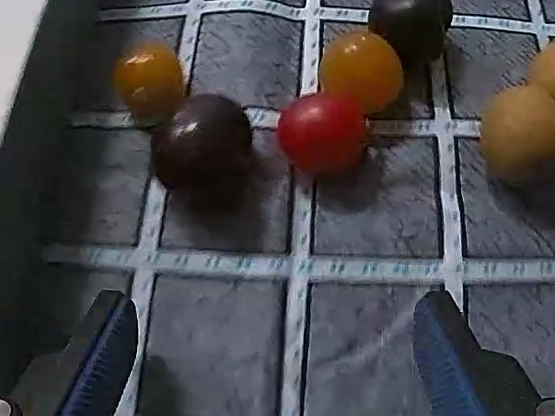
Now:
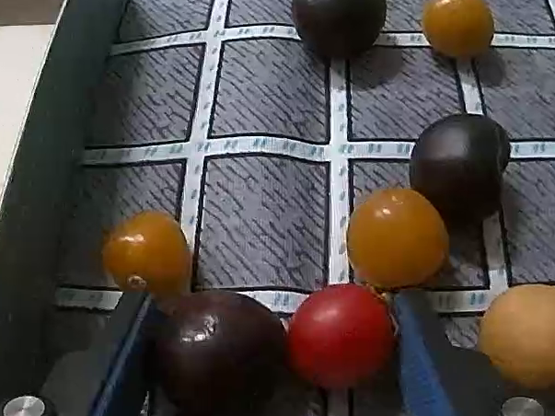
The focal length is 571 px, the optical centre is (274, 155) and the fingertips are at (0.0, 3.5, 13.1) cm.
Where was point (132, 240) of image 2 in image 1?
[138, 61]
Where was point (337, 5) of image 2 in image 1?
out of view
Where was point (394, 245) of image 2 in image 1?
[358, 75]
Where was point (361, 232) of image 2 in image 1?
[330, 64]
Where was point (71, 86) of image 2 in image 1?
out of view
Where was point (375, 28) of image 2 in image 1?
out of view
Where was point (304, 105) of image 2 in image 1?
out of view
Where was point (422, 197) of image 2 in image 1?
[381, 38]
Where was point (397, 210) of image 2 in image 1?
[362, 47]
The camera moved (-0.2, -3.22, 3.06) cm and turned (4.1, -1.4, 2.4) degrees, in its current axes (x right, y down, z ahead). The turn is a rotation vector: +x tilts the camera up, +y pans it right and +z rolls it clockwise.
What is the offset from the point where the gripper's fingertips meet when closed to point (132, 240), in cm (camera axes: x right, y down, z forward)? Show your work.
In image 1: (138, 61)
Lens distortion: small
Corrected for the turn = (138, 61) rotated by (-4.1, 1.4, -2.4) degrees = (151, 108)
Parallax in y = 108 − 240 = -132 px
Pixels from centre = 108 − 155 = -47 px
Depth = (focal length × move down − pixels from centre × move ahead) ÷ parallax = (571 × (-3.22) − (-47) × 3.06) ÷ (-132) = (-1838.62 − (-143.82)) ÷ (-132) = -1694.8 ÷ (-132) = 12.8 cm
Right of the camera = (x − centre x) × depth ÷ focal length = (132 − 274) × 12.8 ÷ 571 = -3.2 cm
Down from the camera = (y − centre y) × depth ÷ focal length = (240 − 155) × 12.8 ÷ 571 = 1.9 cm
Offset = (right, down, depth) − fingertips = (-3.2, 1.9, 12.8) − (0.0, 3.5, 13.1) = (-3.2, -1.6, -0.3) cm
If I closed now, would that point be between the fingertips? maybe
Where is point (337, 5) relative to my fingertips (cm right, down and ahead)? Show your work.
In image 1: out of view, so can't triangulate
Depth ≈ 15.6 cm
Right of the camera = (x − centre x) × depth ÷ focal length = (337 − 274) × 15.6 ÷ 571 = 1.7 cm
Down from the camera = (y − centre y) × depth ÷ focal length = (5 − 155) × 15.6 ÷ 571 = -4.1 cm
Offset = (right, down, depth) − fingertips = (1.7, -4.1, 15.6) − (0.0, 3.5, 13.1) = (1.7, -7.6, 2.5) cm
If I closed now, would that point be between the fingertips? no
